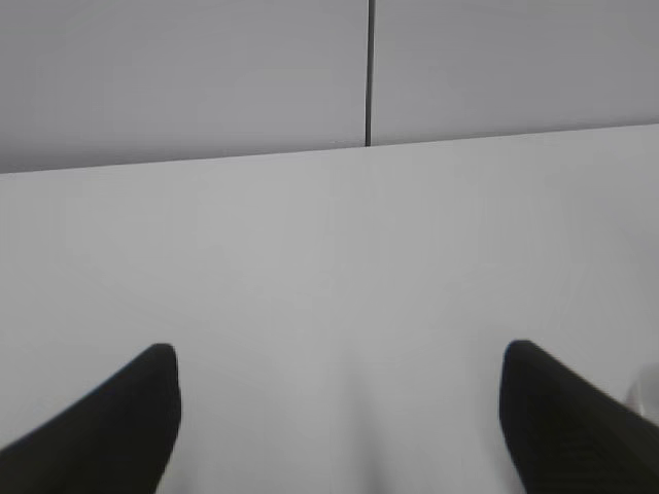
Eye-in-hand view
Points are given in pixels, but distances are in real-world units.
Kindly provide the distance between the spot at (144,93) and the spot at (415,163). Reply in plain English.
~26.5 cm
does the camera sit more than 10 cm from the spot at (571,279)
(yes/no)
yes
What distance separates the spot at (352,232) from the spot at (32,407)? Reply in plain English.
I get 21.7 cm.
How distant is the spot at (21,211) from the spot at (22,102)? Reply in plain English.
I get 16.6 cm.
